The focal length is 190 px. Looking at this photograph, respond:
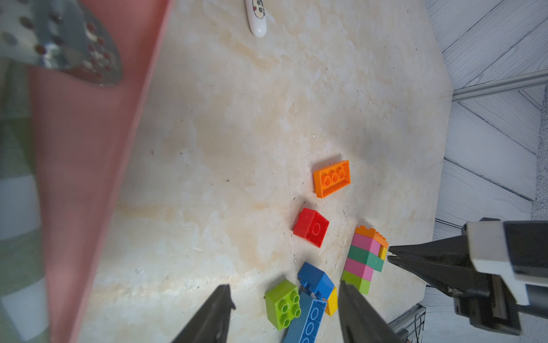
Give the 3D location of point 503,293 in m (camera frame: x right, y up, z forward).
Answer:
(0.203, -0.095, 0.173)

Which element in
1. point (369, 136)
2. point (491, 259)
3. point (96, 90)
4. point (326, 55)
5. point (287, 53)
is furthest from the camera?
point (369, 136)

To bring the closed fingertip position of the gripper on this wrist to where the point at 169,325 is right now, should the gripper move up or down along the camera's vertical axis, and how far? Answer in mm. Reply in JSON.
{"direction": "down", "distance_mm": 52}

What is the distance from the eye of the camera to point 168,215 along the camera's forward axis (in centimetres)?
14.1

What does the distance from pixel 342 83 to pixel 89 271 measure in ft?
1.000

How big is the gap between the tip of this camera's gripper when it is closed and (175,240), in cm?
9.4

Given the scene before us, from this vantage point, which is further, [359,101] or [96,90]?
[359,101]

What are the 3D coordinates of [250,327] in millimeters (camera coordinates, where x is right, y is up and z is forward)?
(-31, -138, 194)

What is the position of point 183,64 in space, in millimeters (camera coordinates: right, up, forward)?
(-71, 80, 140)

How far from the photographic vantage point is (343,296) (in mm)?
85

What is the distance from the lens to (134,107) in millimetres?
120

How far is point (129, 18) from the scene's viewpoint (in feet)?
0.382

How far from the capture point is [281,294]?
201 mm

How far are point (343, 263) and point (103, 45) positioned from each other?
33.1 centimetres

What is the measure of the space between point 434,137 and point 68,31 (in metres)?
0.752

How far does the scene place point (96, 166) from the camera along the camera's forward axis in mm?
112

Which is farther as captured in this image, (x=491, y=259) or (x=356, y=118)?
(x=356, y=118)

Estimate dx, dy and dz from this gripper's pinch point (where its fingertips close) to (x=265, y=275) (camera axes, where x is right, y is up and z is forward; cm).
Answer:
(-1.6, -4.2, 10.7)

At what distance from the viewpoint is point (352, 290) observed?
86mm

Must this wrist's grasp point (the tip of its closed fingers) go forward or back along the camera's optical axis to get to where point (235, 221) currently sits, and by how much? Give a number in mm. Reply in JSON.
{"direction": "forward", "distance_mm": 80}

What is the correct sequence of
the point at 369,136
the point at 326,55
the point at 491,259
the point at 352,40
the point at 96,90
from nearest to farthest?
the point at 96,90
the point at 491,259
the point at 326,55
the point at 352,40
the point at 369,136

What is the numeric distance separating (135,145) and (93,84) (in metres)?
0.035

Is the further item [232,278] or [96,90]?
[232,278]

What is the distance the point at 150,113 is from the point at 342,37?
0.834 ft

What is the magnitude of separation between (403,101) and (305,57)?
295mm

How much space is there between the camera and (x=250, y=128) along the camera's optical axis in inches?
7.03

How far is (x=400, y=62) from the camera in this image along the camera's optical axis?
0.379 metres
